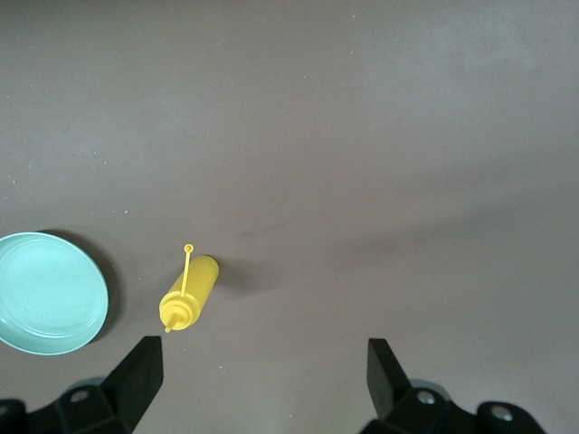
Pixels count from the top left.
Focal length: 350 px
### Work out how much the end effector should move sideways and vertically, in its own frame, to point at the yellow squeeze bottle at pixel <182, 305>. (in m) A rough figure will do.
0.11 m left, 0.06 m down

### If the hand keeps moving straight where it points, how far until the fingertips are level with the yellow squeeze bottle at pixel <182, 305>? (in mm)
224 mm

